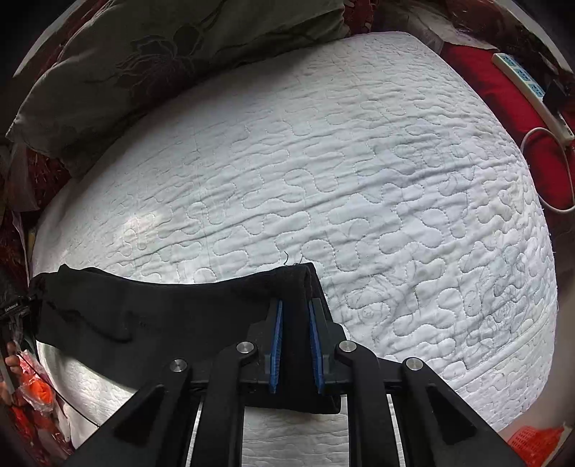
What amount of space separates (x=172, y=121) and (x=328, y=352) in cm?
35.5

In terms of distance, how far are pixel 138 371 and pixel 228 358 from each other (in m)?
0.218

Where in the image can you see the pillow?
[144,65]

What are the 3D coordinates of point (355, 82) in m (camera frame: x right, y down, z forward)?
(0.079, -0.206, 0.215)

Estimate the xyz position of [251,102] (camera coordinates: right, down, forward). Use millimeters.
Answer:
(-54, -183, 236)

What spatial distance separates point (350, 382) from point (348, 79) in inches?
12.03

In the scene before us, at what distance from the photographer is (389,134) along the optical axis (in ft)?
0.625

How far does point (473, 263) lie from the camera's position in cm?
15.2

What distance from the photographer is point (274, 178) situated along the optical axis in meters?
0.204

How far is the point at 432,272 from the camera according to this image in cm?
16.0

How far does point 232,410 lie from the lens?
0.155 feet

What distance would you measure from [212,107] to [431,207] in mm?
295

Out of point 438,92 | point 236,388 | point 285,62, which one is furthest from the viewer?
point 285,62

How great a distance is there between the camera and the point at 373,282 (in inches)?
6.69

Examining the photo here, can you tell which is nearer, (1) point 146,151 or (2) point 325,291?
(2) point 325,291

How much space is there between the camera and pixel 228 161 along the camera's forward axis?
21.9cm

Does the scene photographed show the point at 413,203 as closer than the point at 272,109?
Yes

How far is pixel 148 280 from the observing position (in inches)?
8.14
